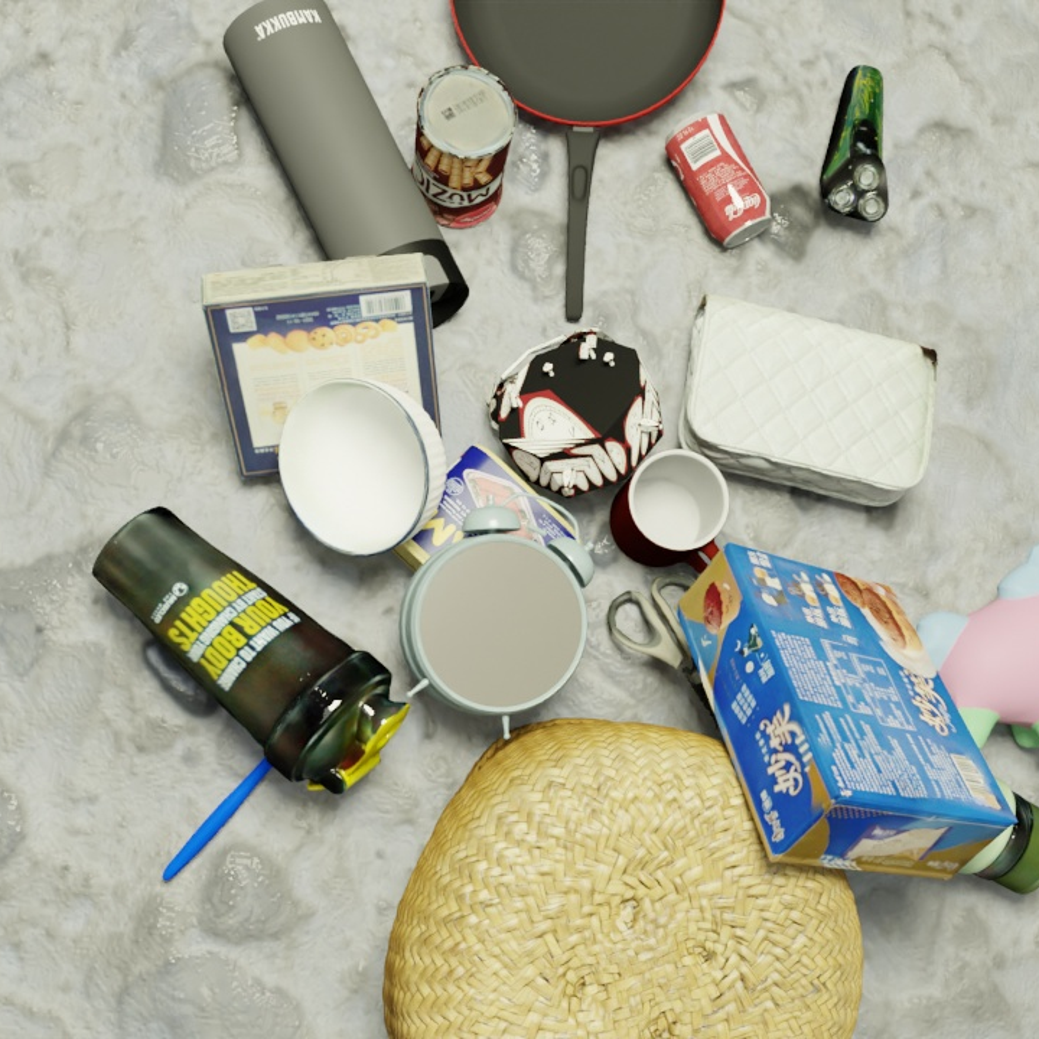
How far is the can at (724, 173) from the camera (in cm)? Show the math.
Opposite edges: (688, 122), (751, 239)
Actual span across the line of sight ≈ 10.4 cm
Apparent span = √((751 - 688)² + (239 - 122)²) = 133 px
Focal length ≈ 1320 px
Depth = focal length × actual span / apparent span = 1320 × 10.4 / 133 = 103.2 cm
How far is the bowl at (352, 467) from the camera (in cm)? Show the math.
Opposite edges: (359, 378), (359, 556)
Actual span across the line of sight ≈ 11.9 cm
Apparent span = 556 - 378 = 178 px
Depth = focal length × actual span / apparent span = 1320 × 11.9 / 178 = 88.2 cm
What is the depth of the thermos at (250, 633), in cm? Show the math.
Opposite edges: (100, 552), (381, 755)
Actual span across the line of sight ≈ 22.9 cm
Apparent span = √((381 - 100)² + (755 - 552)²) = 347 px
Depth = focal length × actual span / apparent span = 1320 × 22.9 / 347 = 87.1 cm
